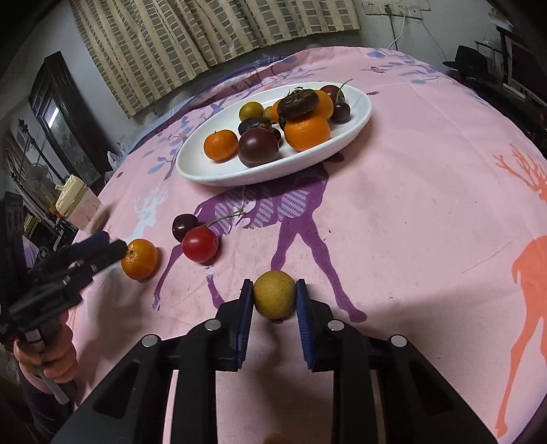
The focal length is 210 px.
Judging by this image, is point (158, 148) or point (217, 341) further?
point (158, 148)

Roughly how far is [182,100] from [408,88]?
1.204 m

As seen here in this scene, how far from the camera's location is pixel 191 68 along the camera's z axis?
0.701 metres

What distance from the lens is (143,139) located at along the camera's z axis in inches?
20.27

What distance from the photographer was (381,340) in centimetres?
6.9

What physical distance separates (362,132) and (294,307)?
0.193 metres

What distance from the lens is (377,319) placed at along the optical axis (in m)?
0.099

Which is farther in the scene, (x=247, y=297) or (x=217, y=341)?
(x=247, y=297)

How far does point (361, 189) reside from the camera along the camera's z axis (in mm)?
155

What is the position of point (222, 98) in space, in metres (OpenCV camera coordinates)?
(-0.149, -0.387, 0.503)

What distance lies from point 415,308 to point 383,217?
68mm

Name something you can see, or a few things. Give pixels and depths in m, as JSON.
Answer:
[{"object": "white plate", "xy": [356, 128], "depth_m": 0.153}, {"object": "small yellow fruit", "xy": [274, 299], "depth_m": 0.107}, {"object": "pink tablecloth", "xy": [410, 212], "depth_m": 0.127}]

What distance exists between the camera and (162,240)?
20.6 centimetres

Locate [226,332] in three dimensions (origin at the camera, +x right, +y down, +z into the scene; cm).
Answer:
(-1.9, 3.9, 7.5)

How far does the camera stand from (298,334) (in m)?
0.110

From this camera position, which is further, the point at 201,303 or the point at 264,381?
the point at 201,303

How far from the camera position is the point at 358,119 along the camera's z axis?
0.192 meters

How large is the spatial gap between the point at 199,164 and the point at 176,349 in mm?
236
